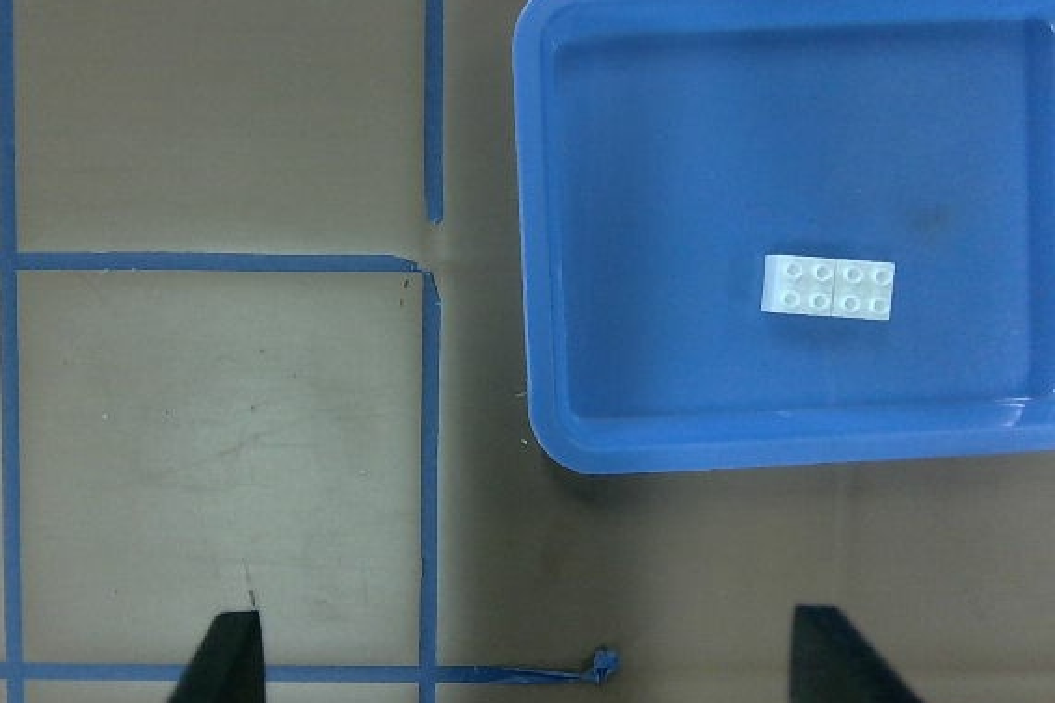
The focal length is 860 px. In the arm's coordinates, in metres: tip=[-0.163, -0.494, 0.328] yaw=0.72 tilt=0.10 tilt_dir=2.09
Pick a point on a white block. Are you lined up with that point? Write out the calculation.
White block: at (801, 281)
Going straight down, the gripper lands at: (479, 400)
Error right in the image ≈ 0.179 m
Error up in the image ≈ 0.066 m
Image right, in the arm's axes = (cos(yaw), sin(yaw)) = (cos(0.72), sin(0.72)) = (0.752, 0.659)
Image up, in the arm's axes = (-sin(yaw), cos(yaw)) = (-0.659, 0.752)
Move = error right × image right + error up × image up = 0.179 × (0.752, 0.659) + 0.066 × (-0.659, 0.752) = (0.091, 0.168) m
Goal = tip + move = (-0.163, -0.494) + (0.091, 0.168) = (-0.072, -0.326) m
Length of the move = √(0.091² + 0.168²) = 0.191 m
Lined up (within 0.02 m)? 0.191 ≥ 0.02, so no
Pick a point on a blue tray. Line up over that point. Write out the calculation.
Blue tray: at (717, 119)
Going straight down, the gripper lands at: (479, 400)
Error right in the image ≈ 0.138 m
Error up in the image ≈ 0.159 m
Image right, in the arm's axes = (cos(yaw), sin(yaw)) = (cos(0.72), sin(0.72)) = (0.752, 0.659)
Image up, in the arm's axes = (-sin(yaw), cos(yaw)) = (-0.659, 0.752)
Move = error right × image right + error up × image up = 0.138 × (0.752, 0.659) + 0.159 × (-0.659, 0.752) = (-0.001, 0.211) m
Goal = tip + move = (-0.163, -0.494) + (-0.001, 0.211) = (-0.164, -0.283) m
Length of the move = √((-0.001)² + 0.211²) = 0.211 m
Lined up before the move (within 0.02 m)? 0.211 ≥ 0.02, so no
